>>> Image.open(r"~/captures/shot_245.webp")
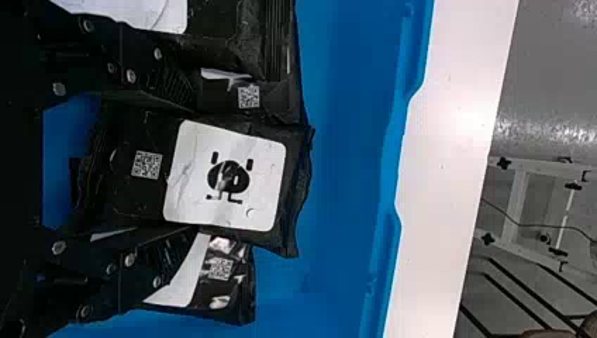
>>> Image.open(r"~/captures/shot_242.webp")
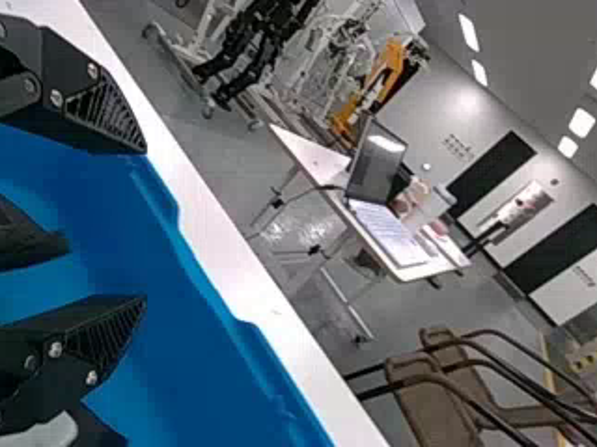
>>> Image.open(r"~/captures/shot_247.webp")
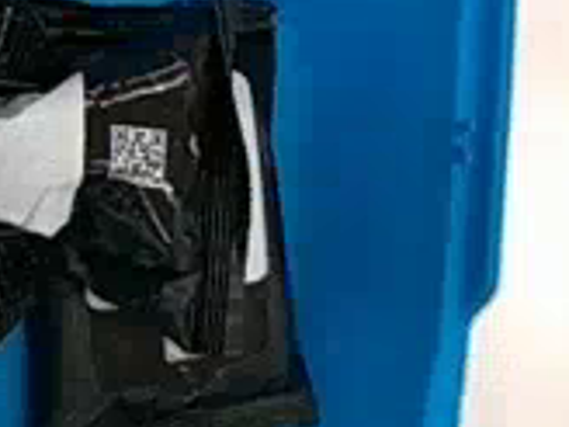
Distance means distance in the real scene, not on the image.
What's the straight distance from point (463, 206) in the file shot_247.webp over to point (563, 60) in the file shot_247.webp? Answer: 17.0 cm
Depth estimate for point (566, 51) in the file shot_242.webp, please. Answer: 472.2 cm
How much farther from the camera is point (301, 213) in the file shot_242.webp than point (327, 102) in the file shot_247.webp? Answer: 290.2 cm
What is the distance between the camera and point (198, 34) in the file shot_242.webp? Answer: 354.1 cm
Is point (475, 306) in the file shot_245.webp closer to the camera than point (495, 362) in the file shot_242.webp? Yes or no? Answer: no
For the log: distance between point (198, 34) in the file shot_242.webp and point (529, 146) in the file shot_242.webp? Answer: 707.8 cm
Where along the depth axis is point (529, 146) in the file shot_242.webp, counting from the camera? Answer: 811.1 cm
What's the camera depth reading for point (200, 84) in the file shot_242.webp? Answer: 320.2 cm
